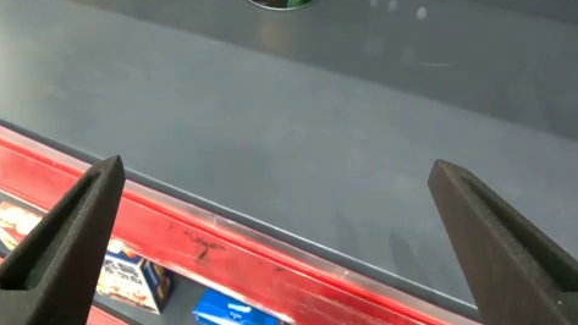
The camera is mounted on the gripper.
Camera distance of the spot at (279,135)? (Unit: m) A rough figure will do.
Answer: 0.26 m
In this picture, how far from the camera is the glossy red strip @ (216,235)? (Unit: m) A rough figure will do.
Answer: 0.22 m
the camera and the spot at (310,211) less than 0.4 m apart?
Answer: Yes
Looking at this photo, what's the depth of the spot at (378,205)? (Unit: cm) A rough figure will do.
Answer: 23 cm
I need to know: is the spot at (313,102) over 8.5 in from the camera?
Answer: Yes
